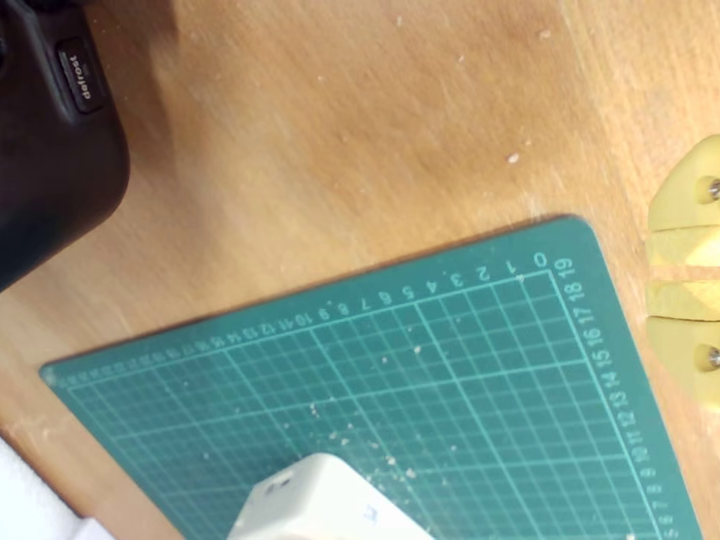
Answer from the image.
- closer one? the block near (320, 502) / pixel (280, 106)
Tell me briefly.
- Between the block near (320, 502) and pixel (280, 106), the one closer to the camera is pixel (280, 106).
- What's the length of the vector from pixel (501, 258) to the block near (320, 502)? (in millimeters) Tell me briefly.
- The direct distance between pixel (501, 258) and the block near (320, 502) works out to 209 millimeters.
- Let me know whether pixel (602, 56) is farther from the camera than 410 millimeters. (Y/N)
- N.
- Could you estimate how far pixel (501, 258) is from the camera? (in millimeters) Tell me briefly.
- The depth of pixel (501, 258) is 272 millimeters.
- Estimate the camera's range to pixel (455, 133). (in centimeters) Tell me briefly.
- From the lens, pixel (455, 133) is about 25 centimeters away.
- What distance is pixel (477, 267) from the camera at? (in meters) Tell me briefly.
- In this image, the depth of pixel (477, 267) is roughly 0.28 meters.
